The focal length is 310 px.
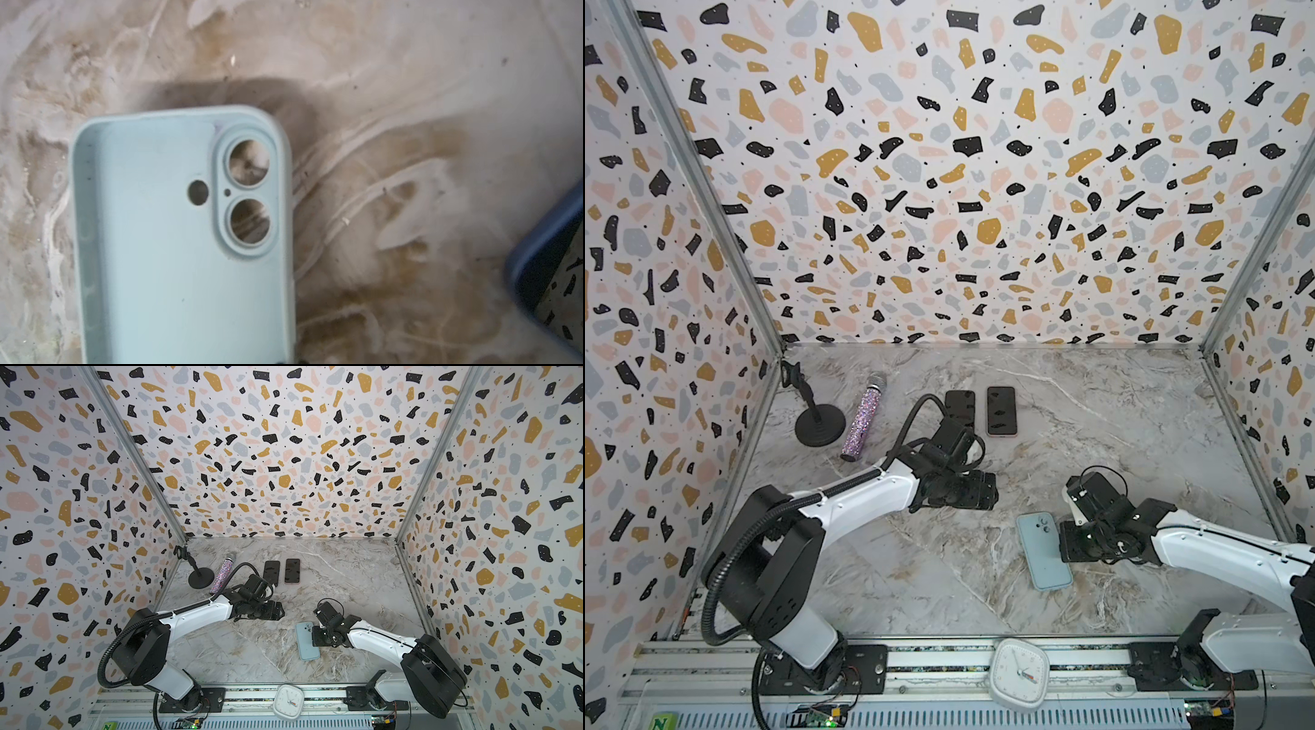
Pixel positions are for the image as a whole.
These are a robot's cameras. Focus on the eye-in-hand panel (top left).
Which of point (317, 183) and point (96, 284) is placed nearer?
point (317, 183)

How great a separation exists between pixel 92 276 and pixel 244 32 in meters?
0.105

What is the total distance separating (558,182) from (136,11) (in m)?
0.142

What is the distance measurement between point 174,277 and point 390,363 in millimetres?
81

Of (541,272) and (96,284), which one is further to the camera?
(96,284)

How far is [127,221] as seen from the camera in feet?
0.389

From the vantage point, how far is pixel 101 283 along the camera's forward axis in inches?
4.78

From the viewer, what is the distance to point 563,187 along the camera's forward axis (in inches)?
3.12

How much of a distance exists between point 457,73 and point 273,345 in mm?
96

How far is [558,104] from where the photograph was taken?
78 mm

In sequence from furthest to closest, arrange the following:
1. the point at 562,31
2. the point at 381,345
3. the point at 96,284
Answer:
the point at 96,284
the point at 381,345
the point at 562,31

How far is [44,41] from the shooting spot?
13.2 cm

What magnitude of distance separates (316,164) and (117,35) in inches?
3.51

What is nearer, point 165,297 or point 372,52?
point 372,52

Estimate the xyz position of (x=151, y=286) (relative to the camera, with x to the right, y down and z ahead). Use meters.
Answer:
(-0.053, 0.038, 0.114)

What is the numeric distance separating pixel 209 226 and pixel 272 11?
0.069m

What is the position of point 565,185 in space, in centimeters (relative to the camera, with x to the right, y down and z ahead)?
(7.1, 0.1, 7.9)

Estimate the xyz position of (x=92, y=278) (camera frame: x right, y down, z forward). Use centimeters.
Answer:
(-8.0, 3.7, 12.2)

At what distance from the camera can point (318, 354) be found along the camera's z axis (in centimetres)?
10.6

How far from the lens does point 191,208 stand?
109 millimetres

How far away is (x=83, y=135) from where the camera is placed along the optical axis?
0.394 feet

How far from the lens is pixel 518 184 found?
0.270ft

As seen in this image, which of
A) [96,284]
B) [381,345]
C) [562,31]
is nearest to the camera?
[562,31]
